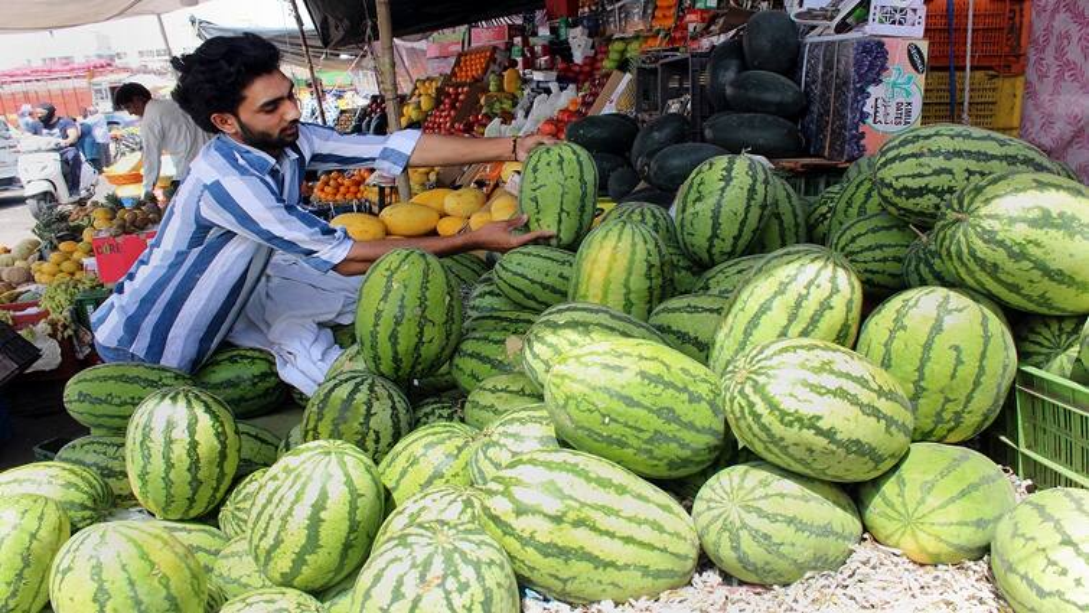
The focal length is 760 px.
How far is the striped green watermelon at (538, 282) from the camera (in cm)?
271.1
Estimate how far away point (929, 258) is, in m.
1.977
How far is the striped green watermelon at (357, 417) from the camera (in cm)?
219.5
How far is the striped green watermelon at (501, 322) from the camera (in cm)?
267.8
